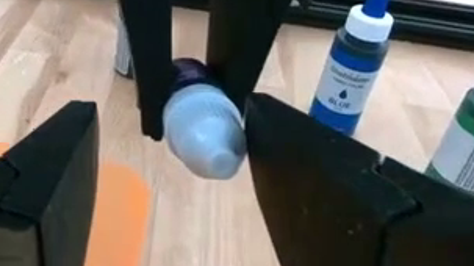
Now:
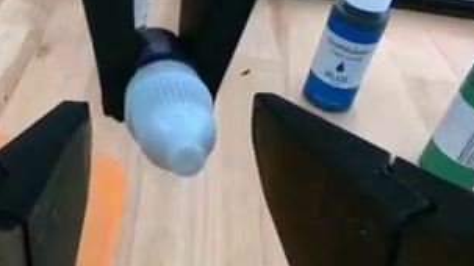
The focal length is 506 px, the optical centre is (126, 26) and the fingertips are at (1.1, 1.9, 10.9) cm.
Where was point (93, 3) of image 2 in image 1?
[136, 34]
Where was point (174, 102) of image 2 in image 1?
[210, 117]
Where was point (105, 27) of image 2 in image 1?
[146, 55]
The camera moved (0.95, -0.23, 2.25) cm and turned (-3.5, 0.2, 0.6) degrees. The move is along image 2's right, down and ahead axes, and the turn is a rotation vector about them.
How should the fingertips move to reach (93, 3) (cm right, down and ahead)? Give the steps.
In image 1: (136, 34)
Lens distortion: small
With the camera's turn undone = (136, 34) rotated by (3.5, -0.2, -0.6) degrees = (134, 3)
Shift in x = 134 - 93 = 41 px
Pixels from centre = 134 - 126 = 8 px
Depth = (focal length × move right - pixels from centre × move ahead) / shift = (506 × 0.95 - 8 × 2.25) / 41 = (480.7 - 18) / 41 = 462.7 / 41 = 11.3 cm
Right of the camera = (x - centre x) × depth / focal length = (93 - 126) × 11.3 / 506 = -0.7 cm
Down from the camera = (y - centre y) × depth / focal length = (3 - 26) × 11.3 / 506 = -0.5 cm
Offset = (right, down, depth) - fingertips = (-0.7, -0.5, 11.3) - (1.1, 1.9, 10.9) = (-1.8, -2.4, 0.4) cm
Is that point where the fingertips would close? no
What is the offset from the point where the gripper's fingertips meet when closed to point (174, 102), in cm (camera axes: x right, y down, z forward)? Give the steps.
In image 1: (210, 117)
Lens distortion: small
With the camera's turn undone = (210, 117) rotated by (3.5, -0.2, -0.6) degrees = (208, 84)
Shift in x = 208 - 174 = 34 px
Pixels from centre = 208 - 126 = 82 px
Depth = (focal length × move right - pixels from centre × move ahead) / shift = (506 × 0.95 - 82 × 2.25) / 34 = (480.7 - 184.5) / 34 = 296.2 / 34 = 8.7 cm
Right of the camera = (x - centre x) × depth / focal length = (174 - 126) × 8.7 / 506 = 0.8 cm
Down from the camera = (y - centre y) × depth / focal length = (102 - 26) × 8.7 / 506 = 1.3 cm
Offset = (right, down, depth) - fingertips = (0.8, 1.3, 8.7) - (1.1, 1.9, 10.9) = (-0.3, -0.6, -2.2) cm
Is that point where the fingertips would close? maybe
